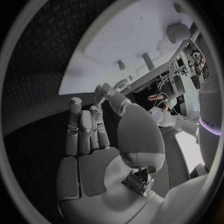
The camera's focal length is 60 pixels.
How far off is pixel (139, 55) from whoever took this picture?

11.2 centimeters

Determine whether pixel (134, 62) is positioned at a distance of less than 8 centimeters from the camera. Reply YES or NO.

NO

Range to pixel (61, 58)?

6.2 centimeters

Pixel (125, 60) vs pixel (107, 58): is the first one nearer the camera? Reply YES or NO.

NO

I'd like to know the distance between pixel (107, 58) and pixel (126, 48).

3.6 centimeters

